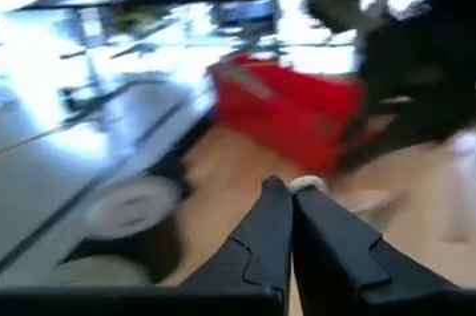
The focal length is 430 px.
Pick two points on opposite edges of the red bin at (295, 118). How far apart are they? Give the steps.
True size ≈ 12.9 cm
Edges: (267, 146), (289, 69)
Size in pixels = sqrt((289 - 267)^2 + (146 - 69)^2) = 80 px
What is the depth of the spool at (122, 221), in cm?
45.8
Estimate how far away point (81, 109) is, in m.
3.103
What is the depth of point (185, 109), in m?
2.890
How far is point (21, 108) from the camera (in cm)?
325.3
